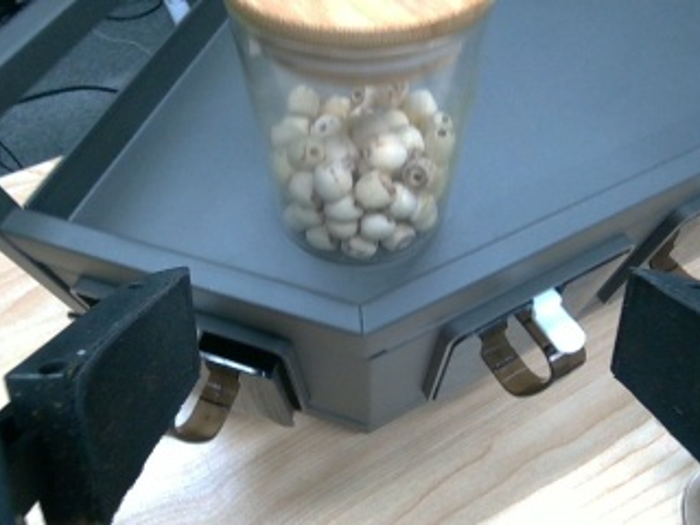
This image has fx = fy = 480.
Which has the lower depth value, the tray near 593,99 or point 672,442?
The tray near 593,99 sits closer.

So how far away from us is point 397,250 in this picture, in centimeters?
Estimated at 16.2 centimeters.

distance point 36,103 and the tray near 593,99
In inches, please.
It's about 64.2 inches.

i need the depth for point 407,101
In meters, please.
Estimated at 0.109 meters.

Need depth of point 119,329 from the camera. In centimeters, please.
Point 119,329 sits about 6.6 centimeters away.

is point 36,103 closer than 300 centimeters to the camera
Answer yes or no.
yes

